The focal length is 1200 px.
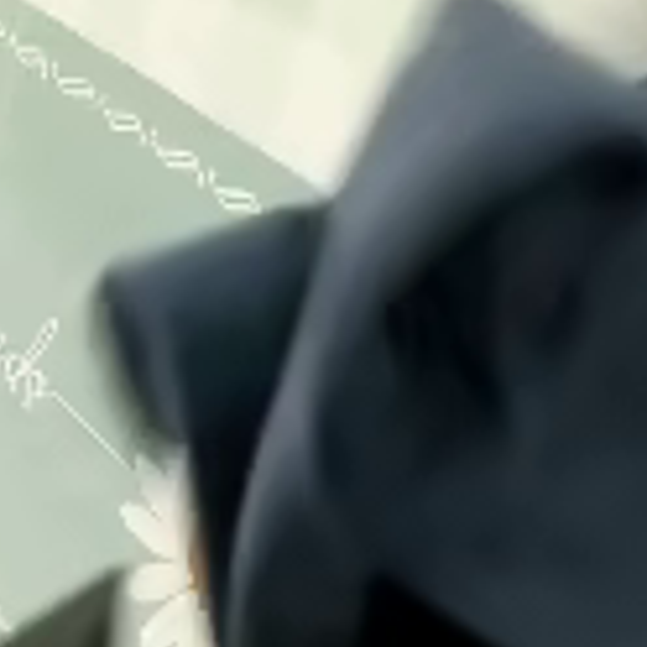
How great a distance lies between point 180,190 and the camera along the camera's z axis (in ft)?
1.325

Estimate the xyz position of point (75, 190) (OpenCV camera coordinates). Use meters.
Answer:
(-0.094, -0.051, 0.451)

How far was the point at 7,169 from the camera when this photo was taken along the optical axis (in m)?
0.487

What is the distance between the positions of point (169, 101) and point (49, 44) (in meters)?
0.082

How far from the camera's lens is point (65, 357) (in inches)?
18.24

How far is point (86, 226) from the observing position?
44.7cm

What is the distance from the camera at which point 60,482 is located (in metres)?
0.473

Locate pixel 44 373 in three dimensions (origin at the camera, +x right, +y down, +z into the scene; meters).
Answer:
(-0.113, 0.020, 0.476)

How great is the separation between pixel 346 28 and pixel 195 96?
0.070m

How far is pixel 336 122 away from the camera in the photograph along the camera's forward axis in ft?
1.145

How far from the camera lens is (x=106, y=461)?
44.6cm

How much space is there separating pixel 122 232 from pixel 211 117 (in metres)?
0.063

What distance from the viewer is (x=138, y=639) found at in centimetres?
44.0

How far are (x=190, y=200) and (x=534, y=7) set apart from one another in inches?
5.68

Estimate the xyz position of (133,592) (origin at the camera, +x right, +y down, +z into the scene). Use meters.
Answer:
(-0.071, 0.101, 0.440)

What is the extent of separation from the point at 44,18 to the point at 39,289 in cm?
10.6

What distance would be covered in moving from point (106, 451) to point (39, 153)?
0.399ft

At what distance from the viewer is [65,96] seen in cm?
45.3
